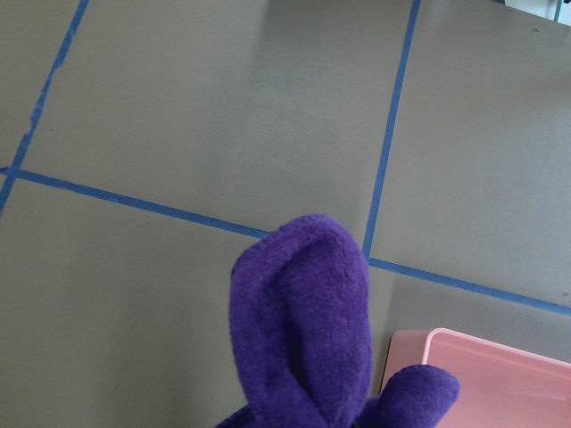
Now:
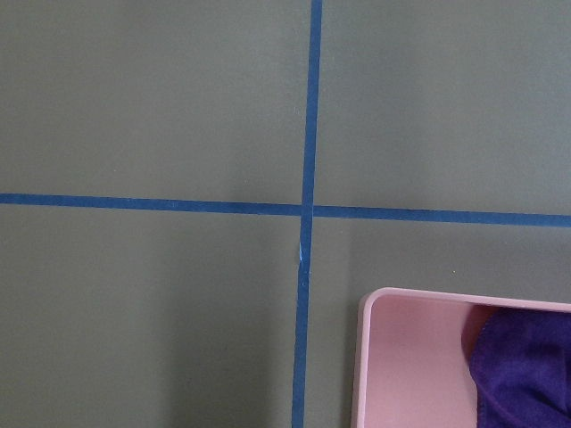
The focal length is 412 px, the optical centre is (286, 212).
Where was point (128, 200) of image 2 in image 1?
[230, 224]
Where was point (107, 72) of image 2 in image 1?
[229, 121]
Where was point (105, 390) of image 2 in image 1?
[187, 375]
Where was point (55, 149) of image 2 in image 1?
[176, 171]
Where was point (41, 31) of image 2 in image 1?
[179, 75]
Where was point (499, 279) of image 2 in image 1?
[488, 335]
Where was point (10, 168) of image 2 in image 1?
[135, 178]
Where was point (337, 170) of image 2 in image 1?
[390, 235]
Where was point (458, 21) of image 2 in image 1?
[485, 148]
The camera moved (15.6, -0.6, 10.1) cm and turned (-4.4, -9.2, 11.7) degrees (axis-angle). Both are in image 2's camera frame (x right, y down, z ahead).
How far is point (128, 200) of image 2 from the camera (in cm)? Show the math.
Same point in image 1: (230, 224)
Lens distortion: small
Without the rotation = (230, 224) rotated by (4.4, 9.2, -11.7) degrees = (296, 197)
Disparity in x = 296 - 128 = 168 px
Pixels from centre = 296 - 286 = 10 px
Depth = (focal length * move right - pixels from centre * move ahead) / disparity = (412 * 15.6 - 10 * 10.1) / 168 = (6427.2 - 101) / 168 = 6326.2 / 168 = 37.7 cm
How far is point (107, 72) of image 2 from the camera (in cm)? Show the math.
Same point in image 1: (229, 121)
Lens distortion: small
Without the rotation = (229, 121) rotated by (4.4, 9.2, -11.7) degrees = (274, 96)
Disparity in x = 274 - 107 = 167 px
Pixels from centre = 274 - 286 = -12 px
Depth = (focal length * move right - pixels from centre * move ahead) / disparity = (412 * 15.6 - (-12) * 10.1) / 167 = (6427.2 - (-121.2)) / 167 = 6548.4 / 167 = 39.2 cm
